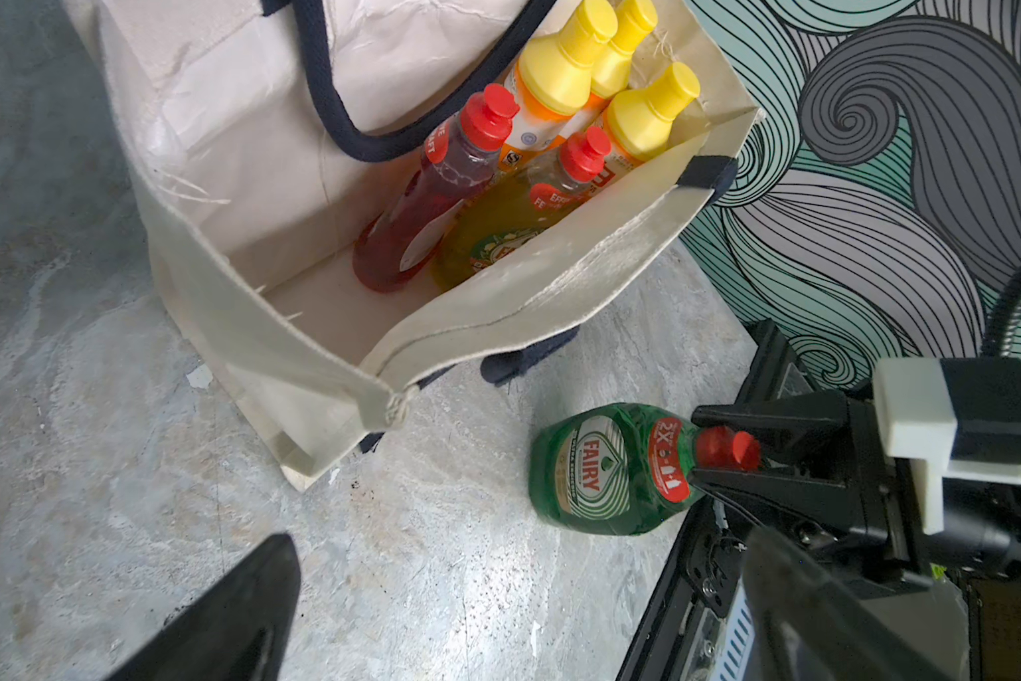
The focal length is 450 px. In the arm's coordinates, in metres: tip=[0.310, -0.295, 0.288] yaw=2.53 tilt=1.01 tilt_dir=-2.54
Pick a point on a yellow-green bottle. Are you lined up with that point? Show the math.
Yellow-green bottle: pixel (512, 222)
Spot straight below the gripper: (329, 532)
Error right in the image: about 0.079 m
Error up in the image: about 0.195 m
Image right, in the arm's axes = (cos(yaw), sin(yaw)) = (cos(2.53), sin(2.53)) = (-0.819, 0.574)
Image up, in the arm's axes = (-sin(yaw), cos(yaw)) = (-0.574, -0.819)
Move = error right * image right + error up * image up = 0.079 * (-0.819, 0.574) + 0.195 * (-0.574, -0.819) = (-0.177, -0.114) m
Goal = tip + move = (0.310, -0.295) + (-0.177, -0.114) = (0.133, -0.409) m
Length of the move = sqrt((-0.177)^2 + (-0.114)^2) = 0.211 m
Lined up (within 0.02 m)? 0.211 >= 0.02, so no
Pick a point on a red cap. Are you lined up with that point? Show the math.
Red cap: pixel (726, 450)
Spot straight below the gripper: (329, 532)
Error right in the image: about 0.192 m
Error up in the image: about 0.040 m
Image right, in the arm's axes = (cos(yaw), sin(yaw)) = (cos(2.53), sin(2.53)) = (-0.819, 0.574)
Image up, in the arm's axes = (-sin(yaw), cos(yaw)) = (-0.574, -0.819)
Move = error right * image right + error up * image up = 0.192 * (-0.819, 0.574) + 0.040 * (-0.574, -0.819) = (-0.180, 0.077) m
Goal = tip + move = (0.310, -0.295) + (-0.180, 0.077) = (0.130, -0.218) m
Length of the move = sqrt((-0.180)^2 + 0.077^2) = 0.196 m
Lined up (within 0.02 m)? 0.196 >= 0.02, so no
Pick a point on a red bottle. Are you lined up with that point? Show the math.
Red bottle: pixel (436, 189)
Spot straight below the gripper: (329, 532)
Error right in the image: about 0.014 m
Error up in the image: about 0.186 m
Image right, in the arm's axes = (cos(yaw), sin(yaw)) = (cos(2.53), sin(2.53)) = (-0.819, 0.574)
Image up, in the arm's axes = (-sin(yaw), cos(yaw)) = (-0.574, -0.819)
Move = error right * image right + error up * image up = 0.014 * (-0.819, 0.574) + 0.186 * (-0.574, -0.819) = (-0.118, -0.144) m
Goal = tip + move = (0.310, -0.295) + (-0.118, -0.144) = (0.192, -0.439) m
Length of the move = sqrt((-0.118)^2 + (-0.144)^2) = 0.186 m
Lined up (within 0.02 m)? 0.186 >= 0.02, so no
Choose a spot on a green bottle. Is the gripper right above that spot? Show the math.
Green bottle: pixel (609, 478)
Spot straight below the gripper: (329, 532)
Error right in the image: about 0.180 m
Error up in the image: about 0.032 m
Image right, in the arm's axes = (cos(yaw), sin(yaw)) = (cos(2.53), sin(2.53)) = (-0.819, 0.574)
Image up, in the arm's axes = (-sin(yaw), cos(yaw)) = (-0.574, -0.819)
Move = error right * image right + error up * image up = 0.180 * (-0.819, 0.574) + 0.032 * (-0.574, -0.819) = (-0.166, 0.077) m
Goal = tip + move = (0.310, -0.295) + (-0.166, 0.077) = (0.144, -0.218) m
Length of the move = sqrt((-0.166)^2 + 0.077^2) = 0.183 m
Lined up (within 0.02 m)? 0.183 >= 0.02, so no
